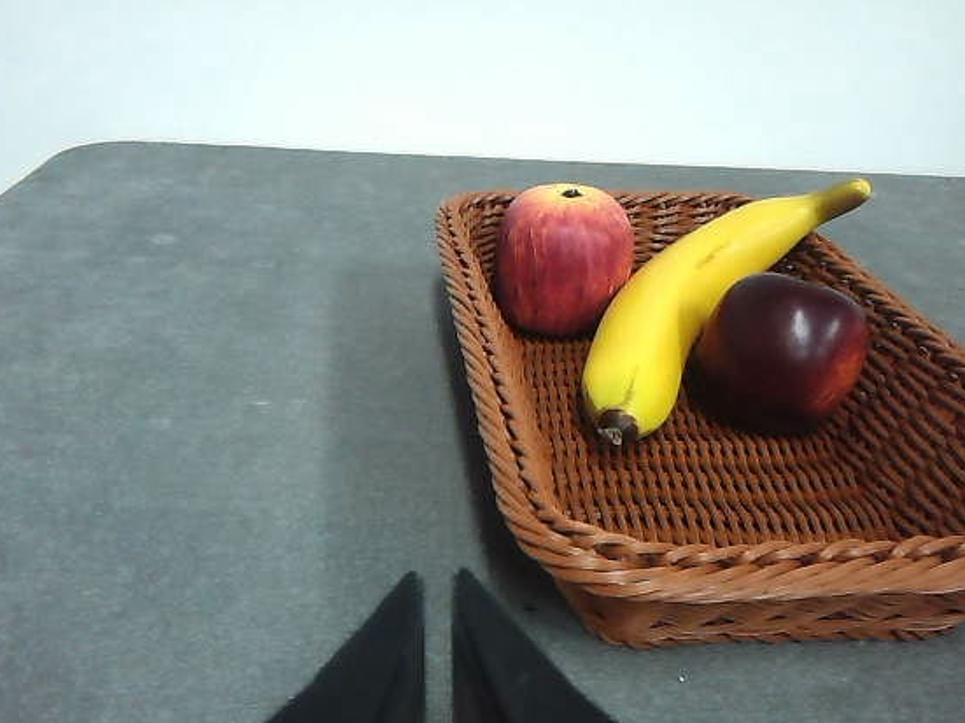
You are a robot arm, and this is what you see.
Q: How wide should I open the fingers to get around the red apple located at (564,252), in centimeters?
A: About 6.7 centimeters.
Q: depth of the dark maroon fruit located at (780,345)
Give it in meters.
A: Roughly 0.319 meters from the viewpoint.
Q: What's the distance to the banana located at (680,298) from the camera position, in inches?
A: Roughly 14.5 inches from the viewpoint.
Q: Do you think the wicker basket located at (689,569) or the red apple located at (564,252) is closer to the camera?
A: The wicker basket, by the look of it.
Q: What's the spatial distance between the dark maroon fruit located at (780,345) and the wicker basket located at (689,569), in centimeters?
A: About 14.4 centimeters apart.
